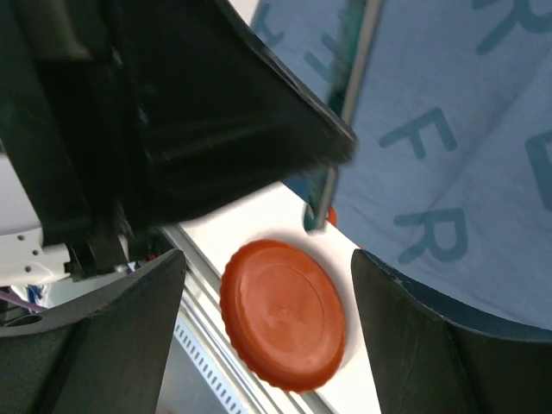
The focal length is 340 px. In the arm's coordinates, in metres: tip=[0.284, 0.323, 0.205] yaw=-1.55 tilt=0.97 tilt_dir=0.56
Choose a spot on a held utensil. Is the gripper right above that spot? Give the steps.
Held utensil: at (345, 95)
Where the gripper would land: (396, 219)
Gap right in the picture ≈ 0.034 m (measured in the arm's xy plane; from this camera angle, the point appears left of the landing spot)
Gap up in the picture ≈ 0.065 m
Picture right, in the arm's axes = (cos(yaw), sin(yaw)) = (cos(-1.55), sin(-1.55)) = (0.021, -1.000)
Picture up, in the arm's axes = (-sin(yaw), cos(yaw)) = (1.000, 0.021)
Move = gap right × picture right + gap up × picture up = 0.034 × (0.021, -1.000) + 0.065 × (1.000, 0.021) = (0.066, -0.033) m
New position = tip + move = (0.284, 0.323) + (0.066, -0.033) = (0.350, 0.290) m
Distance to move = √(0.066² + (-0.033)²) = 0.074 m
Lined up (within 0.02 m)? 0.074 ≥ 0.02, so no
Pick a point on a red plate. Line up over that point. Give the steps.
Red plate: at (283, 315)
Where the gripper would land: (396, 219)
Gap right in the picture ≈ -0.129 m
Gap up in the picture ≈ -0.122 m
Picture right, in the arm's axes = (cos(yaw), sin(yaw)) = (cos(-1.55), sin(-1.55)) = (0.021, -1.000)
Picture up, in the arm's axes = (-sin(yaw), cos(yaw)) = (1.000, 0.021)
Move = gap right × picture right + gap up × picture up = -0.129 × (0.021, -1.000) + (-0.122) × (1.000, 0.021) = (-0.125, 0.126) m
New position = tip + move = (0.284, 0.323) + (-0.125, 0.126) = (0.159, 0.449) m
Distance to move = √((-0.125)² + 0.126²) = 0.177 m
Already lined up (within 0.02 m)? 0.177 ≥ 0.02, so no
